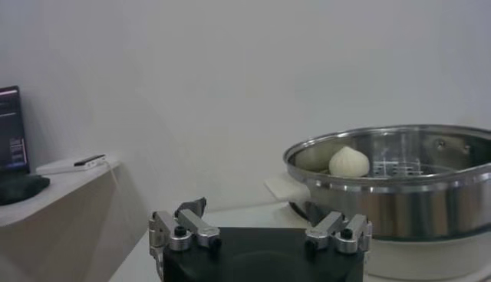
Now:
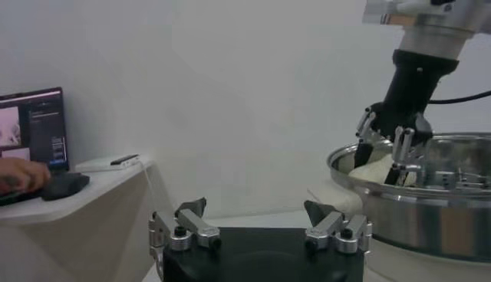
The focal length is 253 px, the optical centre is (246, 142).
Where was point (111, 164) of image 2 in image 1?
[75, 165]
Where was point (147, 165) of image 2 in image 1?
[114, 165]
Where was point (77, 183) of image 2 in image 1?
[36, 185]
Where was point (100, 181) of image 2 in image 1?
[62, 183]
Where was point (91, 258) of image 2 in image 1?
[59, 263]
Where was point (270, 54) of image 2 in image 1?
[236, 52]
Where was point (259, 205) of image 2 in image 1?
[230, 201]
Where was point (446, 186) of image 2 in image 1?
[396, 175]
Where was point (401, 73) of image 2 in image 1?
moved
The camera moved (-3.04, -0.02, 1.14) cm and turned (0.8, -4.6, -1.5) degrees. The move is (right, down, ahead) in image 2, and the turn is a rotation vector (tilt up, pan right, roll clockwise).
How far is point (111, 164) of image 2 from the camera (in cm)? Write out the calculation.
Same point in image 1: (75, 165)
Lens distortion: small
Without the rotation = (75, 165) rotated by (-0.8, 4.6, 1.5) degrees = (102, 163)
Parallax in x = 102 - 111 = -9 px, too small to triangulate
Depth by eye ~ 65.8 cm
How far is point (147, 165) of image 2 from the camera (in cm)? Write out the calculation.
Same point in image 1: (114, 165)
Lens distortion: small
Without the rotation = (114, 165) rotated by (-0.8, 4.6, 1.5) degrees = (138, 165)
Parallax in x = 138 - 147 = -9 px, too small to triangulate
Depth by eye ~ 72.8 cm
